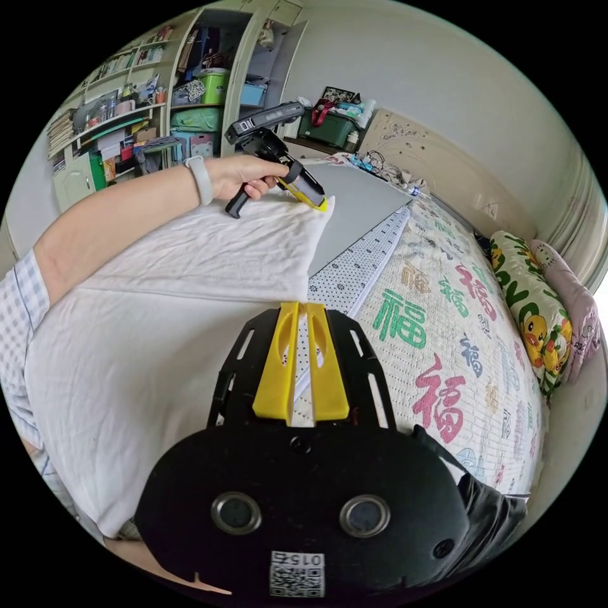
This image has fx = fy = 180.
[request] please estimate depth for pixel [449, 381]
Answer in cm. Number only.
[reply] 24.0
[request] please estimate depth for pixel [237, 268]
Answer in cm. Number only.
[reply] 24.3
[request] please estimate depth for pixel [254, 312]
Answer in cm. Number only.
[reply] 22.1
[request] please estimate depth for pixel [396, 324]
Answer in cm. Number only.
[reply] 28.1
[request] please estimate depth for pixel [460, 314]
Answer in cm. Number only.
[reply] 35.5
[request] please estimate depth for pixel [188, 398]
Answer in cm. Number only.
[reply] 14.9
